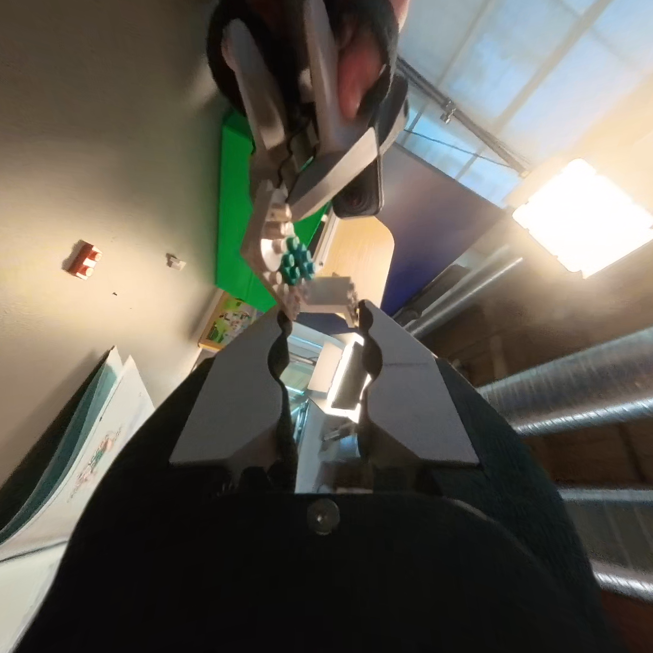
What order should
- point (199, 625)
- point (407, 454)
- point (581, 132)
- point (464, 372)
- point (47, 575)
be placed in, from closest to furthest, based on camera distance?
point (199, 625), point (407, 454), point (47, 575), point (581, 132), point (464, 372)

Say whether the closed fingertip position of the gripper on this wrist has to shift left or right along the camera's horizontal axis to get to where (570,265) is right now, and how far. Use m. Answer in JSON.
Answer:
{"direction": "right", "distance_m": 0.754}

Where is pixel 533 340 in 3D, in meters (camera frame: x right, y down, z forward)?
(1.968, 0.134, 2.610)

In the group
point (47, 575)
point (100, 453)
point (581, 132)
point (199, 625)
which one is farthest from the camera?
point (581, 132)

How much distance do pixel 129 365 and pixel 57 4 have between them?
0.581 ft

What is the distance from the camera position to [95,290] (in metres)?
0.148

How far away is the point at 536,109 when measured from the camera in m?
2.229

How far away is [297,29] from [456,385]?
17.0 centimetres

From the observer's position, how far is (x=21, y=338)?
0.114 metres

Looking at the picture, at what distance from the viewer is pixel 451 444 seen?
0.066 metres

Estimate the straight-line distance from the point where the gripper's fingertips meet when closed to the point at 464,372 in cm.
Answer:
379.5

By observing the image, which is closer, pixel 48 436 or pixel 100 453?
pixel 48 436

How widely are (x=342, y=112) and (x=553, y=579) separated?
152 mm

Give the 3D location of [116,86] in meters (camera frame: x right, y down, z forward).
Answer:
(-0.085, -0.097, 0.111)

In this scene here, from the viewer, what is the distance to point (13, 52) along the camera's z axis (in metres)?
0.074

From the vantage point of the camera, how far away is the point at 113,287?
0.539 feet

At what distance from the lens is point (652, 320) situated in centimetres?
188.5

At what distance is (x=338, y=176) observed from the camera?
0.366 feet

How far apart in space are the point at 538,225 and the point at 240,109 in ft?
3.464

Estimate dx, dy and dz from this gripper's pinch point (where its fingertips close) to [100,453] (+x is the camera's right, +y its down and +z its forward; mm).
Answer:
(-153, 100, 33)

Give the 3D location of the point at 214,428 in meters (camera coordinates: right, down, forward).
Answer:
(-0.029, 0.026, 0.071)

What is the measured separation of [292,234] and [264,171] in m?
0.039

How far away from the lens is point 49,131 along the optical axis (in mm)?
92

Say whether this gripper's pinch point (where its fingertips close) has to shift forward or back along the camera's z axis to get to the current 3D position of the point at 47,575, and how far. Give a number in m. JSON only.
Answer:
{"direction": "forward", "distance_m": 0.068}

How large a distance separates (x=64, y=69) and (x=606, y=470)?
3.015 meters

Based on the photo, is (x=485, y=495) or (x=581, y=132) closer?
(x=485, y=495)

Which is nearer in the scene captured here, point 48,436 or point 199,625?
point 199,625
